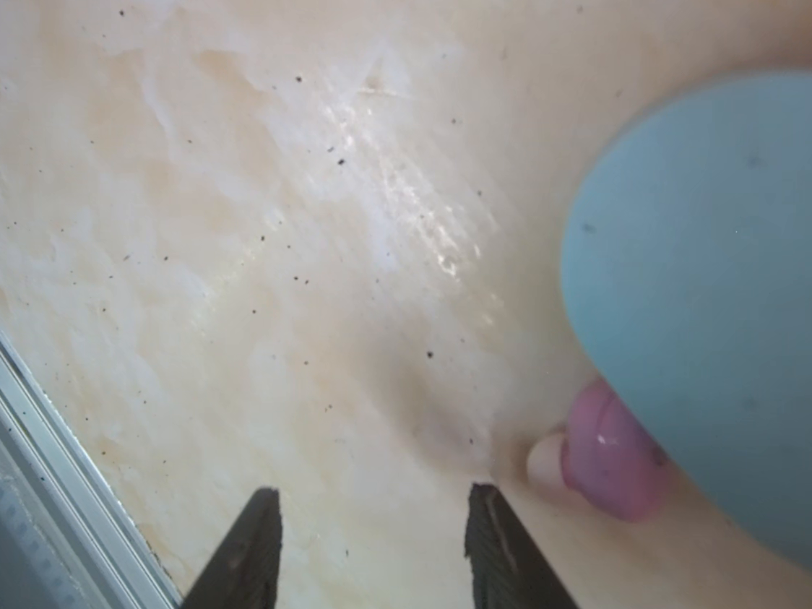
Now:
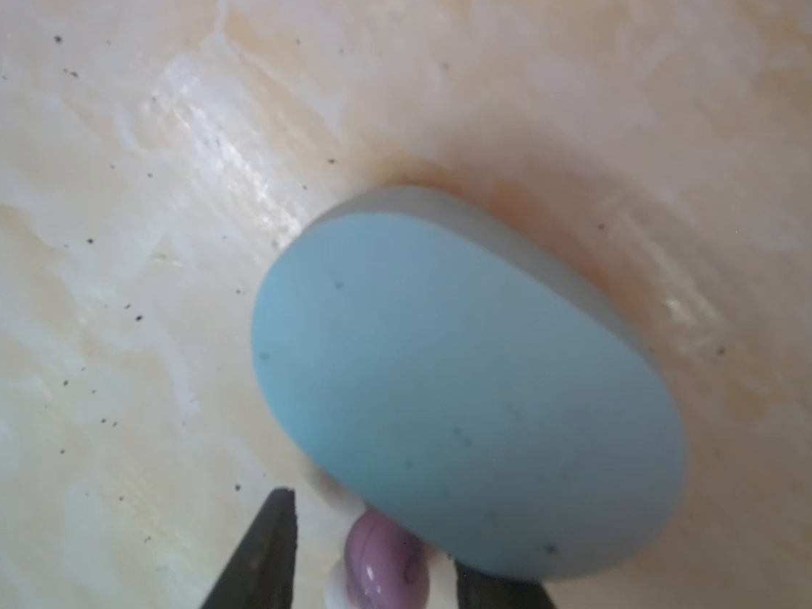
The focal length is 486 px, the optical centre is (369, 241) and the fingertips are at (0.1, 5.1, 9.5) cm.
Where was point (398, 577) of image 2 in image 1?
[644, 465]
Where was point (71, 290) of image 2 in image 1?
[276, 137]
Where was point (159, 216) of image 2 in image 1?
[373, 39]
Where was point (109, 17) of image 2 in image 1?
out of view
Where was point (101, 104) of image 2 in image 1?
out of view
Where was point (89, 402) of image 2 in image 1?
[283, 258]
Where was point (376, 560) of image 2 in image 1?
[613, 435]
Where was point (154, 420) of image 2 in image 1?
[346, 277]
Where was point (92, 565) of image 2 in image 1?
[272, 431]
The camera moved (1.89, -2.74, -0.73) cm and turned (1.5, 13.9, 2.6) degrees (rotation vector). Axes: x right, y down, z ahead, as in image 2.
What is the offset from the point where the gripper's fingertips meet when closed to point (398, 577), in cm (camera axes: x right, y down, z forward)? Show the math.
Same point in image 1: (644, 465)
Lens distortion: small
With the camera's turn undone = (644, 465) rotated by (-1.5, -13.9, -2.6) degrees = (516, 448)
Parallax in y = 448 − 577 = -129 px
Pixels from centre = 448 − 241 = 207 px
Depth = (focal length × move down − pixels from centre × move ahead) / parallax = (486 × (-2.74) − 207 × (-0.73)) / (-129) = (-1331.64 − (-151.11)) / (-129) = -1180.53 / (-129) = 9.2 cm
Right of the camera ≈ 0.5 cm
Down from the camera ≈ 5.9 cm
From the fingertips = (right, down, depth) − fingertips = (0.5, 5.9, 9.2) − (0.1, 5.1, 9.5) = (0.4, 0.8, -0.3) cm
Between the fingers? yes
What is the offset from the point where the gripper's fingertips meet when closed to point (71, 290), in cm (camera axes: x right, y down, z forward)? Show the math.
Same point in image 1: (276, 137)
Lens distortion: small
With the camera's turn undone = (276, 137) rotated by (-1.5, -13.9, -2.6) degrees = (141, 150)
Parallax in y = 150 − 290 = -140 px
Pixels from centre = 150 − 241 = -91 px
Depth = (focal length × move down − pixels from centre × move ahead) / parallax = (486 × (-2.74) − (-91) × (-0.73)) / (-140) = (-1331.64 − 66.43) / (-140) = -1398.07 / (-140) = 10.0 cm
Right of the camera = (x − centre x) × depth / focal length = (71 − 369) × 10.0 / 486 = -6.1 cm
Down from the camera = (y − centre y) × depth / focal length = (290 − 241) × 10.0 / 486 = 1.0 cm
From the fingertips = (right, down, depth) − fingertips = (-6.1, 1.0, 10.0) − (0.1, 5.1, 9.5) = (-6.2, -4.1, 0.5) cm
Between the fingers? no
